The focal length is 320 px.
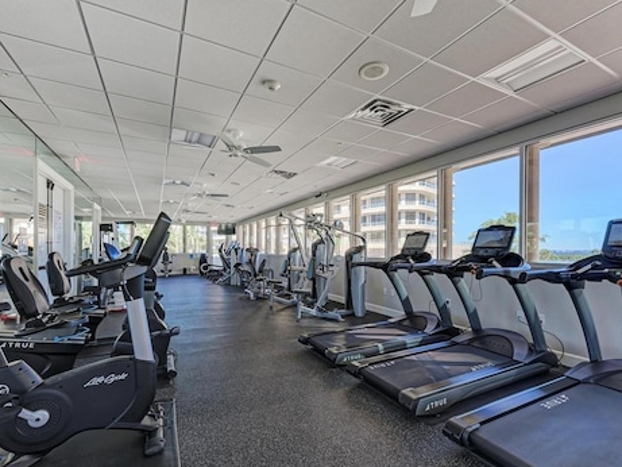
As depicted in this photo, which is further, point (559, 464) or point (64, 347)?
point (64, 347)

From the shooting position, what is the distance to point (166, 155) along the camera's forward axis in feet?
17.3

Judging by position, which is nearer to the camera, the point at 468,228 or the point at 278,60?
the point at 278,60

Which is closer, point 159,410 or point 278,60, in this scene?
point 159,410

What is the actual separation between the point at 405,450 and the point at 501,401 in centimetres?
84

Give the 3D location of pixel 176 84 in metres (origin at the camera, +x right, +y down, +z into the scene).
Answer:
(-1.28, -1.39, 3.04)

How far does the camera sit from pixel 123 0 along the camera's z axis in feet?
6.69

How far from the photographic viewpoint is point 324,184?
24.1 ft

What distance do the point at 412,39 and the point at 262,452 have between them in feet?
9.76

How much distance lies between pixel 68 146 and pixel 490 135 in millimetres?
6124

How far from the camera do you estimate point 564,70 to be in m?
2.87

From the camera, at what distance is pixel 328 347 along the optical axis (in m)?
3.43

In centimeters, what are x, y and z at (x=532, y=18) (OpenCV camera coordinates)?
(148, -143, 223)

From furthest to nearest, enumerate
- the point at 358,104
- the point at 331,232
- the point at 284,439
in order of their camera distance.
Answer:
the point at 331,232 > the point at 358,104 > the point at 284,439

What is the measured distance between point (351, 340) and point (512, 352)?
5.26 feet

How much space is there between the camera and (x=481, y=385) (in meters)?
2.56

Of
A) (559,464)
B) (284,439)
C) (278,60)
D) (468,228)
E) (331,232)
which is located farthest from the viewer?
(331,232)

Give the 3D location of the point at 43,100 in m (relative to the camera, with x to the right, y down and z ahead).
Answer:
(-2.84, -1.40, 3.38)

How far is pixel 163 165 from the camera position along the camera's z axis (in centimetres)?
584

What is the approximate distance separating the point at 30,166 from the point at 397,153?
617 cm

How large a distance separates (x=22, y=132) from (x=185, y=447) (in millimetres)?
4839

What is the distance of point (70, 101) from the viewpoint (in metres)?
3.40

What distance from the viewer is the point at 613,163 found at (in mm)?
3376
